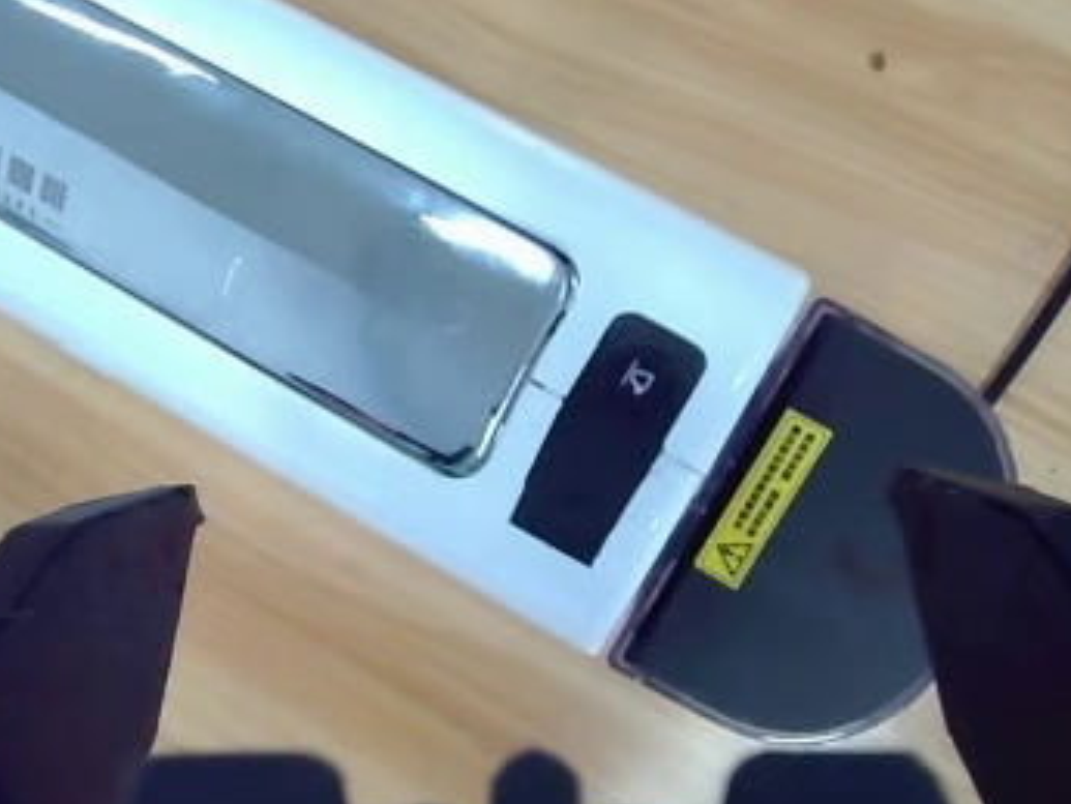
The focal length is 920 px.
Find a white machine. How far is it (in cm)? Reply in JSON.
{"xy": [516, 361], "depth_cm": 18.0}
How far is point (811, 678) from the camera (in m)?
0.23
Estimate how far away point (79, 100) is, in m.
0.19
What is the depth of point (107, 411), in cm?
43.7
